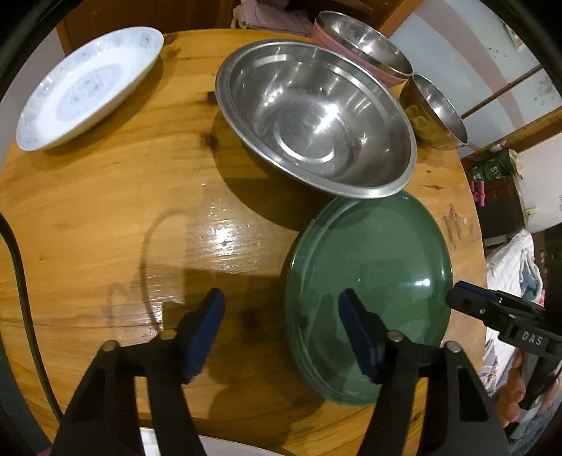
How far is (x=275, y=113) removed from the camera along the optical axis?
15.0 centimetres

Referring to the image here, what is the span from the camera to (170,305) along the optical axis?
0.12m

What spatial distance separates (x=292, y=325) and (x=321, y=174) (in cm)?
11.0

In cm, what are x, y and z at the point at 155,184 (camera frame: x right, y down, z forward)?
(-8.5, -3.7, 12.7)

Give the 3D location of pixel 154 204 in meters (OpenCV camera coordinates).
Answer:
(-0.083, -0.022, 0.125)

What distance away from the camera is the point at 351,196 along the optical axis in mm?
107

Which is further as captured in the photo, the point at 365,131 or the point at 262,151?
the point at 365,131

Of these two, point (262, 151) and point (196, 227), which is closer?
point (262, 151)

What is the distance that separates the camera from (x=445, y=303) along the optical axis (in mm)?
159

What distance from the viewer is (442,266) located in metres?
0.17

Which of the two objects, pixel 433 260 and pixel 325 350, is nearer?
pixel 325 350

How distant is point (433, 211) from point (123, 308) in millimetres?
301

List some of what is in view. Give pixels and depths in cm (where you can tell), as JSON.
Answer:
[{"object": "large steel bowl", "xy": [316, 119], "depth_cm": 16.4}, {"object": "round wooden table", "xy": [105, 210], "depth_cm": 11.4}, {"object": "green plate", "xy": [369, 281], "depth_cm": 15.2}, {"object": "white patterned plate", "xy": [84, 88]}, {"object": "pink-sided steel bowl", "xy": [362, 39]}, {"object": "small steel bowl", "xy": [436, 109]}]

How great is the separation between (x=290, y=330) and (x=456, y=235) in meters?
0.24

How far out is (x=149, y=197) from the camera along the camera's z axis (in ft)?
0.41

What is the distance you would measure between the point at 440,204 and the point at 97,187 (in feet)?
1.12

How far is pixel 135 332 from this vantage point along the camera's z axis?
10.7cm

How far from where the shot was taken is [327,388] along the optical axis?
0.380 feet
